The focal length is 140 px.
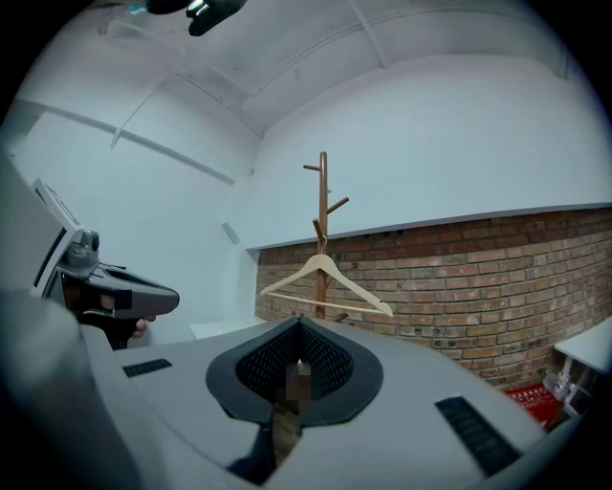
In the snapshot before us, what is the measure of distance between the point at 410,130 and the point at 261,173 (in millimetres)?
1366

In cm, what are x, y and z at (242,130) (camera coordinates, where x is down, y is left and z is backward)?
(-134.3, 74.9, -135.8)

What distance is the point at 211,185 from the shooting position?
3.631 feet

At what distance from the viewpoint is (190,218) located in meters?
0.965

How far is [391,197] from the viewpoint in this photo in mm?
622

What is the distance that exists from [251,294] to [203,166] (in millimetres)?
1278

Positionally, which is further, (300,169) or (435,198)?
(300,169)

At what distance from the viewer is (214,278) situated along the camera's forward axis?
1.072m

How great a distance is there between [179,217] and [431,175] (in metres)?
1.611

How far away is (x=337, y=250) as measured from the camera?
91.8 cm

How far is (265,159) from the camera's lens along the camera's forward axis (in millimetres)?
1455

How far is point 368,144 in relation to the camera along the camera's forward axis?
0.733 meters

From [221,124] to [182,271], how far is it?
1503 mm

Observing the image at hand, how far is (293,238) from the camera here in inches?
38.09

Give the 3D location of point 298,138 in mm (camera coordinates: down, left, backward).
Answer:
(-984, 68, -1158)

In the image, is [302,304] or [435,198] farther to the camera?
[302,304]

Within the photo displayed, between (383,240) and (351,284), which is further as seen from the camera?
(383,240)

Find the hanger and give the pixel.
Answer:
(325, 284)

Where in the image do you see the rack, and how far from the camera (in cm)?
(323, 196), 52.5 cm
